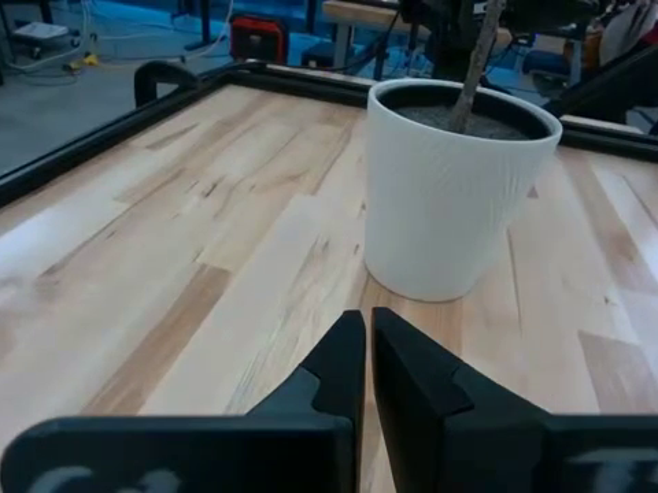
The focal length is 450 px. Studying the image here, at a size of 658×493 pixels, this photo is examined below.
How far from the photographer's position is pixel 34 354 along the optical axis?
26.6 cm

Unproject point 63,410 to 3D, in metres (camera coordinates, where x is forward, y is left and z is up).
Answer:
(0.238, 0.145, -0.089)

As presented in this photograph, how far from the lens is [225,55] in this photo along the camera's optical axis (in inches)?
153.56

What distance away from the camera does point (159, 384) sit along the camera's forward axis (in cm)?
25.9

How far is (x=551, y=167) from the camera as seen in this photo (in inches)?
24.49

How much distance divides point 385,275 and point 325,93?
50.2 cm

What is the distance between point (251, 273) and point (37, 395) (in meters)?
0.162

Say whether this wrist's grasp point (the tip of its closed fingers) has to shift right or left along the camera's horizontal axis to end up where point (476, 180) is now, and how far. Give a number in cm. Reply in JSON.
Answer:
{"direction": "right", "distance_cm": 8.2}

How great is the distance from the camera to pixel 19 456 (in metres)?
0.035

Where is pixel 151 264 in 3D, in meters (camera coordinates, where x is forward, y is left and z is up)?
(0.349, 0.141, -0.015)

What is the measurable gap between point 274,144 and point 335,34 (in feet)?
5.318

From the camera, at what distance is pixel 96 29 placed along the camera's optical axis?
13.273ft

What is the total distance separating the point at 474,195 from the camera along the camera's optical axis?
11.15 inches

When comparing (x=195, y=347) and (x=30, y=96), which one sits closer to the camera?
(x=195, y=347)

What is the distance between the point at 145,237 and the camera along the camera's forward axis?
378 millimetres

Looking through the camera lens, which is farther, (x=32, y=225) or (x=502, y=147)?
(x=32, y=225)

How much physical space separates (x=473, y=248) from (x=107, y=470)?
310mm

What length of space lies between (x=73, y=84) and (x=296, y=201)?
3.336 m

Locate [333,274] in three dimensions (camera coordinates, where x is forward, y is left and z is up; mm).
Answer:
(366, -4, -23)

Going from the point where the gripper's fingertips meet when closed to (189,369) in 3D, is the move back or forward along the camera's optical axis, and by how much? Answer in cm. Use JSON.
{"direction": "forward", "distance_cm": 16.1}

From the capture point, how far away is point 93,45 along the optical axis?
366.1 cm

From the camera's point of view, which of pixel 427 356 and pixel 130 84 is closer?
pixel 427 356

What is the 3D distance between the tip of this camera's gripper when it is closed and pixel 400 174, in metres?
0.195

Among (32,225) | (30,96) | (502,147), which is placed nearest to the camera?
(502,147)

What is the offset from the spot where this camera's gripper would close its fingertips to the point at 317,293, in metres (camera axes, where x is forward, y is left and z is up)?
(0.234, 0.018, -0.016)

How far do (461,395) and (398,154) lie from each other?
0.234 m

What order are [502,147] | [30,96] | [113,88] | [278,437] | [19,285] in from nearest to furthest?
[278,437] < [502,147] < [19,285] < [30,96] < [113,88]
